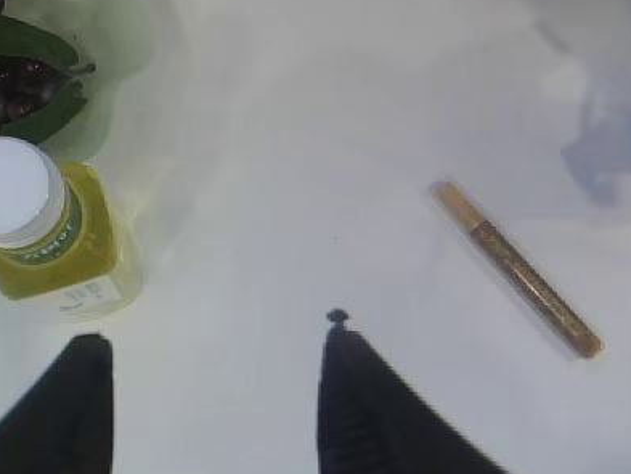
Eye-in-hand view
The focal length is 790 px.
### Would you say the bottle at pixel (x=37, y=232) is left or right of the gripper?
My answer: left.

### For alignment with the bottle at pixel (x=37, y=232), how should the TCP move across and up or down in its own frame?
Move the gripper 6.6 cm to the left and 5.4 cm down.

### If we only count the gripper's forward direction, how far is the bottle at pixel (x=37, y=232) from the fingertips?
Approximately 17.4 cm.

